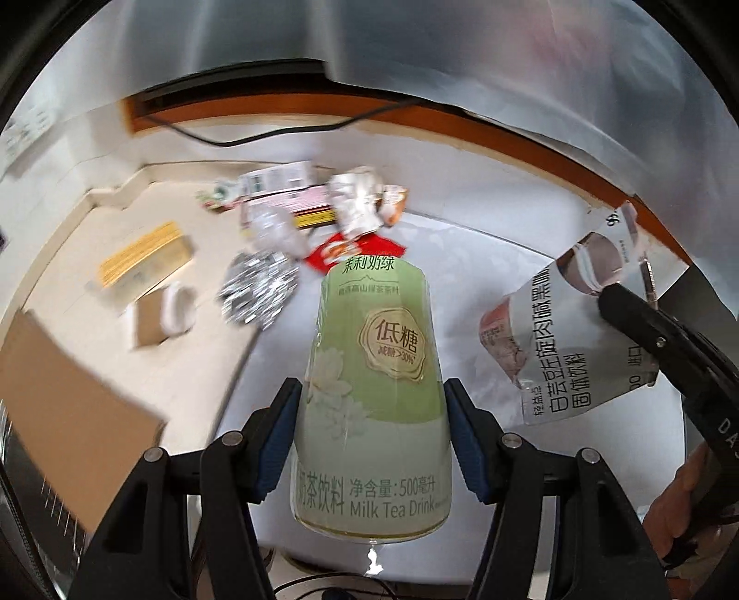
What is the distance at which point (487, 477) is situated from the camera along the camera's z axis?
62 millimetres

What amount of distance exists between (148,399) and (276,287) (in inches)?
6.26

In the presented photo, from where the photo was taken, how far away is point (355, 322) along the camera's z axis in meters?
0.092

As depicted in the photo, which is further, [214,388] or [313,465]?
[214,388]

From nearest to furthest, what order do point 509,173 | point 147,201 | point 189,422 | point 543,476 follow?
1. point 543,476
2. point 189,422
3. point 509,173
4. point 147,201

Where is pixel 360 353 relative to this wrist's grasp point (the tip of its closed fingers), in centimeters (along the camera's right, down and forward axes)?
(-0.2, -2.2, -4.3)

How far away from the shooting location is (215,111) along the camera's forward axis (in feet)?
0.893

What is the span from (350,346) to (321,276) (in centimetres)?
19.6

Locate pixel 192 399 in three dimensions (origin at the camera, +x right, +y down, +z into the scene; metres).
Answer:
(-0.145, 0.072, 0.196)

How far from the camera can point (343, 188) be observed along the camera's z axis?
277mm

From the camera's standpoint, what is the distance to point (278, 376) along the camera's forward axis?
218mm

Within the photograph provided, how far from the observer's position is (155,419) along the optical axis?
170 mm

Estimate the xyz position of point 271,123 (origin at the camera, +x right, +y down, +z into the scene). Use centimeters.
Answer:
(-12.2, -24.1, 28.8)

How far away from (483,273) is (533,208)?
11.4 centimetres

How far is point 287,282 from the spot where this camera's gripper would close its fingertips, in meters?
0.141

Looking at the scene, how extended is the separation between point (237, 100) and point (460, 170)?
0.961ft

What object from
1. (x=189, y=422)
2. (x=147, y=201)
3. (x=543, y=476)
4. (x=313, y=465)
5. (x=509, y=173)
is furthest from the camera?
(x=147, y=201)

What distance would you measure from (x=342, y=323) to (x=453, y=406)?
48 millimetres

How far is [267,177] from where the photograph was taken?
31.6 centimetres

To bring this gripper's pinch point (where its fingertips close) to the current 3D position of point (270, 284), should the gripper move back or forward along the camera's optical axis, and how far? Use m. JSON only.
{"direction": "forward", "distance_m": 0.099}

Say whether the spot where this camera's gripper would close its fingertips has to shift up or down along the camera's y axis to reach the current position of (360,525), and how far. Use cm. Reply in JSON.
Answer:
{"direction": "down", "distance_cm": 2.5}

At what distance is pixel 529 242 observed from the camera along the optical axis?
1.091ft

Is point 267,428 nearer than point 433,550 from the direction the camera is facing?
Yes

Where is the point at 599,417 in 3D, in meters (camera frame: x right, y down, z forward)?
(0.241, 0.110, 0.208)

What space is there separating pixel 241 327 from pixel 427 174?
26.5 cm

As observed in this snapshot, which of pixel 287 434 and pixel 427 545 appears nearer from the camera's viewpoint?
pixel 287 434

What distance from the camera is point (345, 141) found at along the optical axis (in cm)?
29.8
